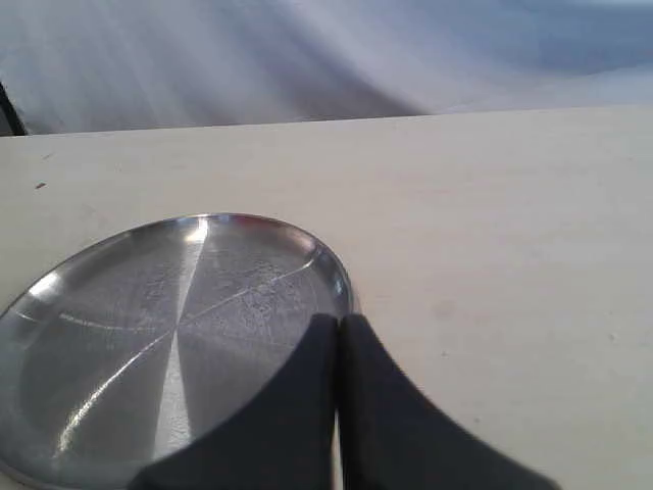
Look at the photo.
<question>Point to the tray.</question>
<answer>[153, 337]</answer>
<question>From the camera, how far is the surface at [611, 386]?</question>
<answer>31.5 cm</answer>
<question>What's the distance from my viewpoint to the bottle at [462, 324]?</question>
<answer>I can't tell, because I don't see any bottle.</answer>
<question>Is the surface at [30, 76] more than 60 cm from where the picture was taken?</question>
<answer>Yes</answer>
